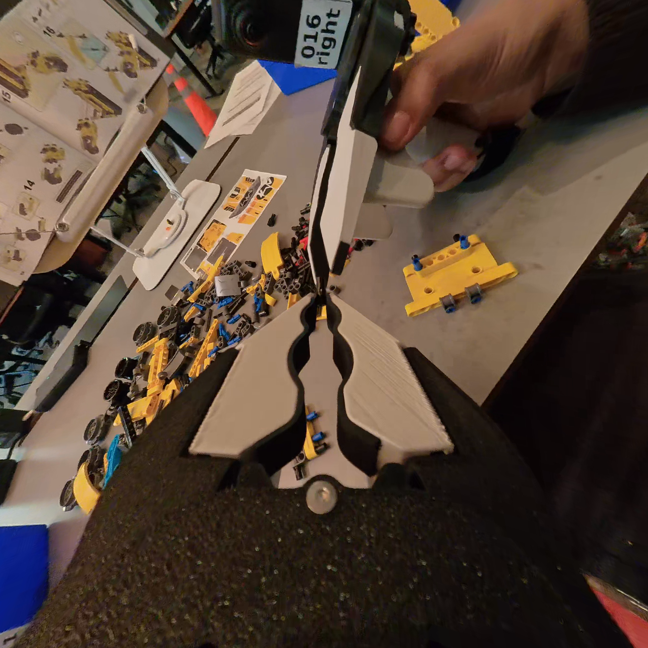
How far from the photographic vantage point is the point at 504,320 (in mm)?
169

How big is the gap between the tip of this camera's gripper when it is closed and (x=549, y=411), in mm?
224

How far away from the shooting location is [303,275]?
0.274m

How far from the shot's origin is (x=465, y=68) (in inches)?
5.63

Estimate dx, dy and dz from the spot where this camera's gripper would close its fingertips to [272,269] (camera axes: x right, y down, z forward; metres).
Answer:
(-0.057, -0.046, 0.145)

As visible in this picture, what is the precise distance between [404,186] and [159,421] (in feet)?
0.500

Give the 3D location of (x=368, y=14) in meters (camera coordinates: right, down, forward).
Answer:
(0.023, -0.160, 0.140)

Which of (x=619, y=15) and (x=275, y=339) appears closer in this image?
(x=275, y=339)

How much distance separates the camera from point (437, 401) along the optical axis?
3.01 inches

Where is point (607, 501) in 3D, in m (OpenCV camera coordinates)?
(0.207, 0.129, 0.198)

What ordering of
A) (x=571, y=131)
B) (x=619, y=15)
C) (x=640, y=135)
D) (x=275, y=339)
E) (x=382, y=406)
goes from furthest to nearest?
1. (x=571, y=131)
2. (x=640, y=135)
3. (x=619, y=15)
4. (x=275, y=339)
5. (x=382, y=406)

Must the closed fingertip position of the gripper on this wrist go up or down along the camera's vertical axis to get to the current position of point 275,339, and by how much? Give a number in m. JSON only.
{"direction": "down", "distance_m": 0.020}

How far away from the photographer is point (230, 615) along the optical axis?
39 millimetres

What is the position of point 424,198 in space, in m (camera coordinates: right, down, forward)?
(0.055, -0.069, 0.151)

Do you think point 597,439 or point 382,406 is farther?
point 597,439

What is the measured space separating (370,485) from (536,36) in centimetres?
26.9

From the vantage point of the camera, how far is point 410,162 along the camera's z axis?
0.494 ft

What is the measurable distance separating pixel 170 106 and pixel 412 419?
254.0cm

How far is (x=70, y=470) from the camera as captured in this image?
0.388m

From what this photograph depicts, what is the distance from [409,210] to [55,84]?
446mm

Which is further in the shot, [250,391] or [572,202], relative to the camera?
[572,202]

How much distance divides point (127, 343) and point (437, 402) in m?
0.516

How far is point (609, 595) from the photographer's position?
0.190 m

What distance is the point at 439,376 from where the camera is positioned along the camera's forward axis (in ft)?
0.278

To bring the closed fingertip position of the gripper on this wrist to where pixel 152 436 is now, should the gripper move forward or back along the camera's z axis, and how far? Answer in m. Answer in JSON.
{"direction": "back", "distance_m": 0.086}

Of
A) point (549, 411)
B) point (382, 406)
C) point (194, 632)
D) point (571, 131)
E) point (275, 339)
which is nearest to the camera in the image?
point (194, 632)

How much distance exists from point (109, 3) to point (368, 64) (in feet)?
1.563
